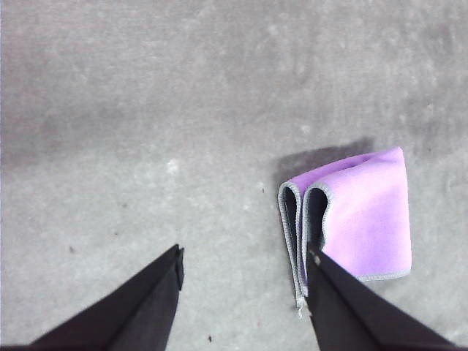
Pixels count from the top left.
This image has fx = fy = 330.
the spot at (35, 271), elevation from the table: 0.000 meters
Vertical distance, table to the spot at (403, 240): 0.023 meters
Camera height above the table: 0.248 meters
